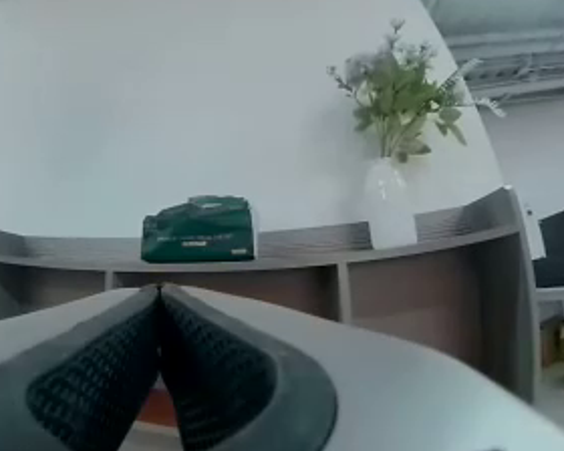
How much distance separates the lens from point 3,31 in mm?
652

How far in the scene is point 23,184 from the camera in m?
0.559

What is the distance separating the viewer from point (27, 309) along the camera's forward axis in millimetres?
498

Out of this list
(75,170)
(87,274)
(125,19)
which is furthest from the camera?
(125,19)

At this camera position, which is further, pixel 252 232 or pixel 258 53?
pixel 258 53

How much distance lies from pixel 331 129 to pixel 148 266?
15.99 inches

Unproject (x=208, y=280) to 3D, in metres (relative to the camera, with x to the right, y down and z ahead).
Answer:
(-0.120, 0.097, 0.523)

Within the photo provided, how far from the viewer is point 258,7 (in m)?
0.629

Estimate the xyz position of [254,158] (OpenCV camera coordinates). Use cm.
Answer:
(-4.8, -12.5, 57.0)

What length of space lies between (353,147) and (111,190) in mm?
485

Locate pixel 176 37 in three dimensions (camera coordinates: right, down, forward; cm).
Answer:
(-23.7, -45.9, 61.9)

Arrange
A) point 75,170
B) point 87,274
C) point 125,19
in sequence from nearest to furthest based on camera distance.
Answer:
point 87,274
point 75,170
point 125,19

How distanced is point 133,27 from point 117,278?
67.2cm

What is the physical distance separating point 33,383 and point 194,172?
0.550m

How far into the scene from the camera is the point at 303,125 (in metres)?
0.580

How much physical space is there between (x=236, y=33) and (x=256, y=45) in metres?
0.064

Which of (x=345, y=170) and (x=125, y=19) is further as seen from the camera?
(x=125, y=19)

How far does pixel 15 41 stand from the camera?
2.095ft

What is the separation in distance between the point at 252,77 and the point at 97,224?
1.491ft

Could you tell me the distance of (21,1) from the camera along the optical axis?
67.7 cm

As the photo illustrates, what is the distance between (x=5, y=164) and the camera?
1.857ft

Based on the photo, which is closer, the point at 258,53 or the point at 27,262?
the point at 27,262

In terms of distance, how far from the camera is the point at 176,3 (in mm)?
641
